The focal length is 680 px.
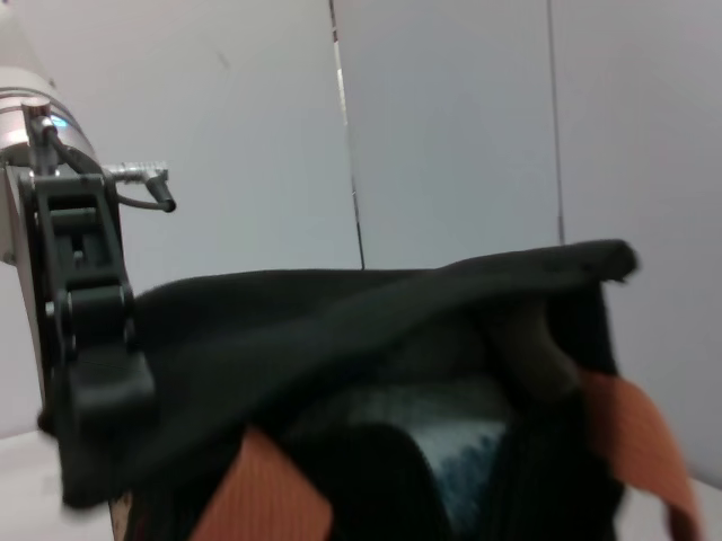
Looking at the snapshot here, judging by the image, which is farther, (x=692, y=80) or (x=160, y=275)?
(x=160, y=275)

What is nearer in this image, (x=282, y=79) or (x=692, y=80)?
(x=692, y=80)

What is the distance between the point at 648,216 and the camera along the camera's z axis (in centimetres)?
57.4

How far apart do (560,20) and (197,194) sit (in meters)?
0.476

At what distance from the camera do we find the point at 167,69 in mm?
822

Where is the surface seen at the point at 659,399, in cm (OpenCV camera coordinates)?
(25.3, 11.1, 60.0)

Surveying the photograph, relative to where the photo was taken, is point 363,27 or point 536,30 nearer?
point 536,30

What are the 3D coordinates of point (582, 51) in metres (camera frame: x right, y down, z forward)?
(0.186, -0.193, 0.600)

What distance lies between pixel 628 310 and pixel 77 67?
2.094 feet

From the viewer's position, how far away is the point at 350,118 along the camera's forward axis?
946mm

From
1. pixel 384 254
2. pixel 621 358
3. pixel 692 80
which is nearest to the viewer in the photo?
pixel 692 80

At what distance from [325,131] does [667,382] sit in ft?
1.801

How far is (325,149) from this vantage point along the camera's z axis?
0.940 metres

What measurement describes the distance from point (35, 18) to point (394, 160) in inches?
17.12

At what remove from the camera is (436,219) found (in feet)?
2.721

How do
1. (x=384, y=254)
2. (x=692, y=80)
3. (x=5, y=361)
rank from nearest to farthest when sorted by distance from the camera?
(x=692, y=80), (x=5, y=361), (x=384, y=254)

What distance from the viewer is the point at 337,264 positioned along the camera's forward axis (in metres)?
0.977

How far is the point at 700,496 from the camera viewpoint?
1.771 ft

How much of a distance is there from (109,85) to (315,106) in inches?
10.26

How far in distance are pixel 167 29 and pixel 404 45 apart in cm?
28.1

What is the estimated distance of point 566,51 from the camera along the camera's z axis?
614 millimetres

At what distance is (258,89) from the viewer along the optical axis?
0.882 m

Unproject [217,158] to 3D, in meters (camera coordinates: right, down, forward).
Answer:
(-0.192, -0.144, 0.867)
